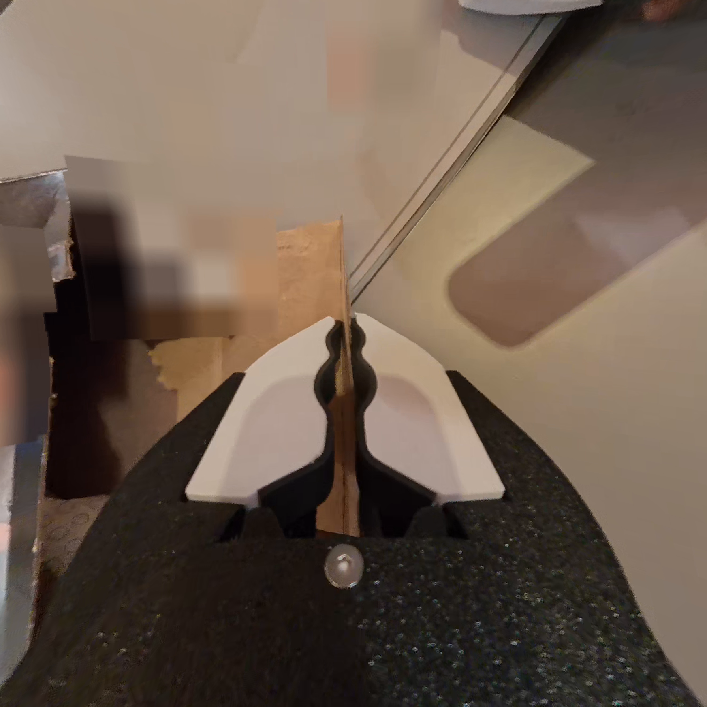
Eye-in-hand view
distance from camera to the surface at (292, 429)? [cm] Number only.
7.8

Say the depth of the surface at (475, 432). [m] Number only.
0.078

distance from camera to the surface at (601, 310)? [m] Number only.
0.139

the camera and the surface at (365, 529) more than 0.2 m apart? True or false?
False

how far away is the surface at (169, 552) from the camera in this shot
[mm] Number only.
55

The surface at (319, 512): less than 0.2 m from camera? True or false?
True

